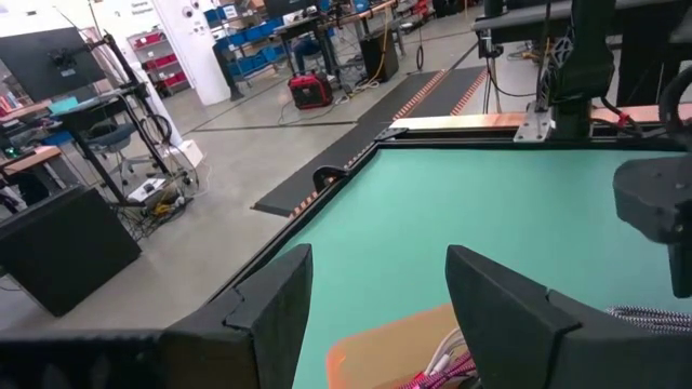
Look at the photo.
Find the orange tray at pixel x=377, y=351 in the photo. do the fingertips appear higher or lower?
higher
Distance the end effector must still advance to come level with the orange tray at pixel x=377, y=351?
16.6 centimetres
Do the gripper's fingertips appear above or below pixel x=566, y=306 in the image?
above
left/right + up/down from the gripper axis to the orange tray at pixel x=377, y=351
right 1.6 centimetres, down 19.6 centimetres
